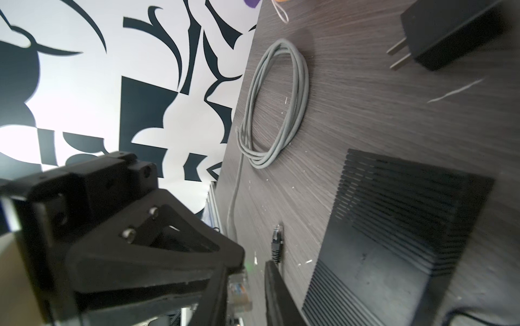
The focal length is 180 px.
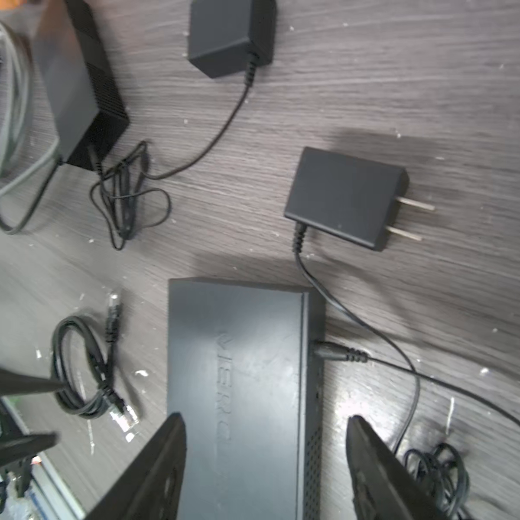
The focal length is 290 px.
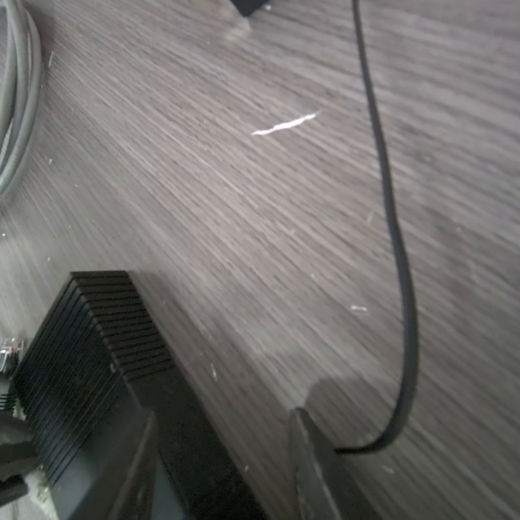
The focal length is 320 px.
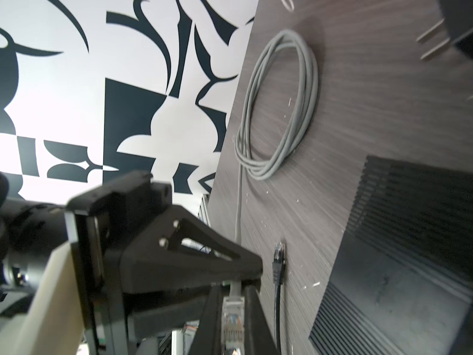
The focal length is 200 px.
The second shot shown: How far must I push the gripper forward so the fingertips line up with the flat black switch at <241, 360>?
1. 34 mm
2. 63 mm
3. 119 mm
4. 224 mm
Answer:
2
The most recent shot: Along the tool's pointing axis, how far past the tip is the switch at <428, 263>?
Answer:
8 mm
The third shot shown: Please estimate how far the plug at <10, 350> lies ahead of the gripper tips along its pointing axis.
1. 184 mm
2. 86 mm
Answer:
2
